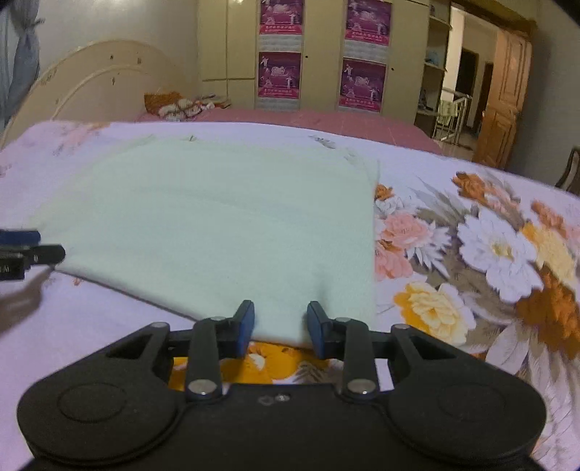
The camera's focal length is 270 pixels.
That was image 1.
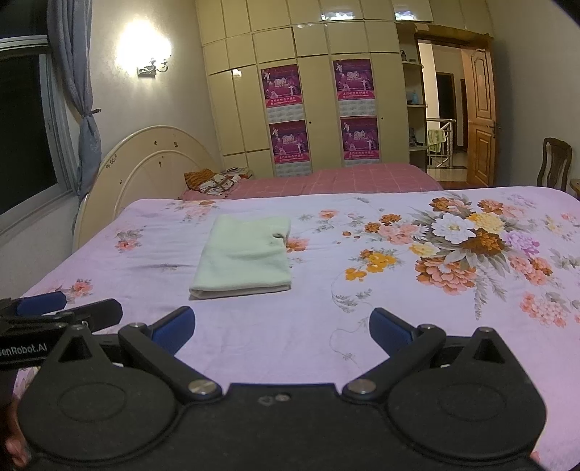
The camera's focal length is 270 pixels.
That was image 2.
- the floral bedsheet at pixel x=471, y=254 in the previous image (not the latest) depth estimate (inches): 8.5
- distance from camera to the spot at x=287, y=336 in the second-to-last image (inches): 5.6
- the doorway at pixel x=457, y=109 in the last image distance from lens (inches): 167.2
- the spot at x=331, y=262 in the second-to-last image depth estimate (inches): 7.1
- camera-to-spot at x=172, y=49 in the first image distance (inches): 64.8
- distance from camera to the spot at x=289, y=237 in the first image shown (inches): 7.7
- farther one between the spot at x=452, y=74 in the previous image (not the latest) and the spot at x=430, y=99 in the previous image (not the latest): spot at x=452, y=74 in the previous image (not the latest)
